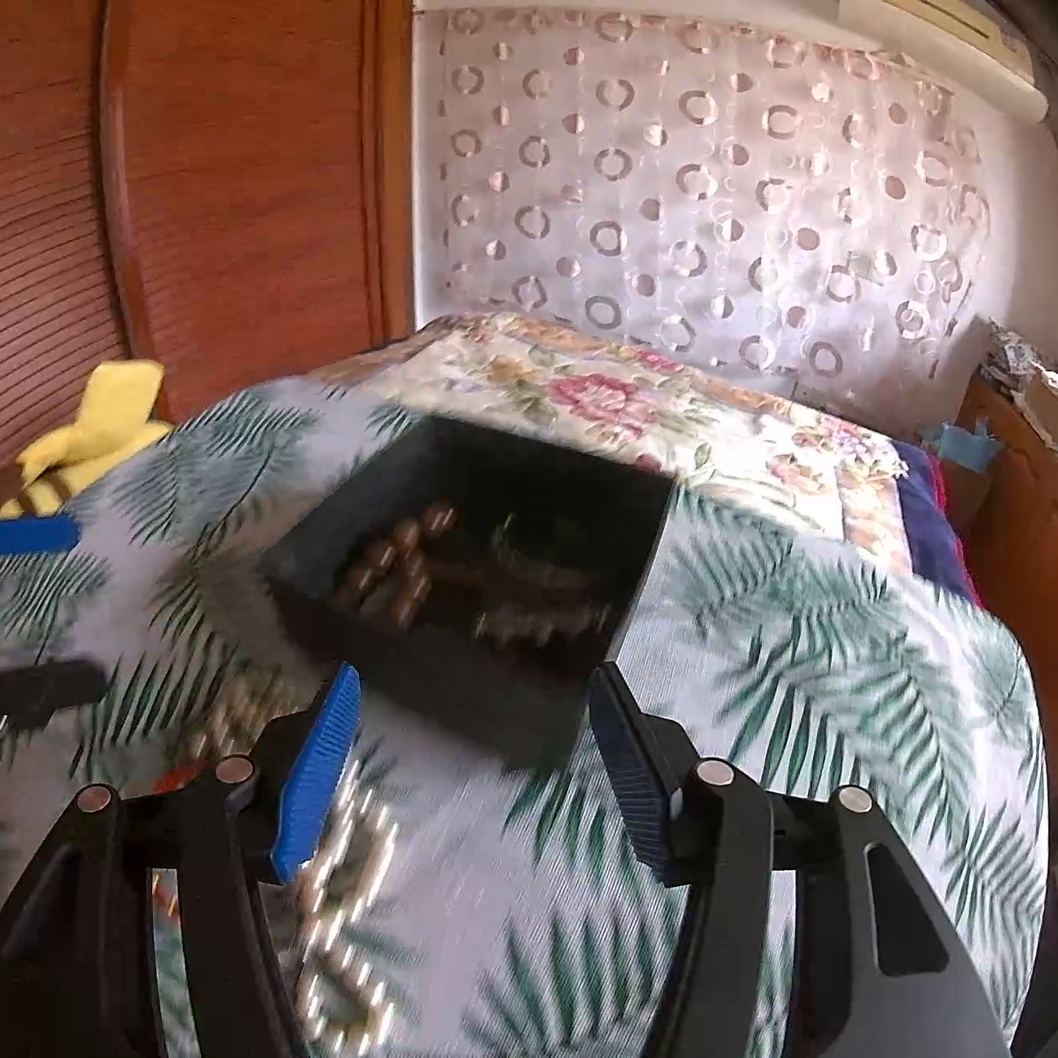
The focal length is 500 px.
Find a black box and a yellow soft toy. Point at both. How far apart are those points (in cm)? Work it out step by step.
Black box: pixel (519, 699), depth ~ 13.8 cm
Yellow soft toy: pixel (112, 424), depth ~ 51.3 cm
Gap across the image ~ 52.5 cm
Depth gap = 51.3 - 13.8 = 37.5 cm
Straight-line distance = sqrt(gap across the image**2 + depth gap**2) = sqrt(52.5**2 + 37.5**2) = 64.5 cm
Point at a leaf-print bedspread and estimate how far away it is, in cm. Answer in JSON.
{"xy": [519, 931], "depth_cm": 12.4}
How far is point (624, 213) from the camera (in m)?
1.545
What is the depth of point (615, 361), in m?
1.215
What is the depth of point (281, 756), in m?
0.081
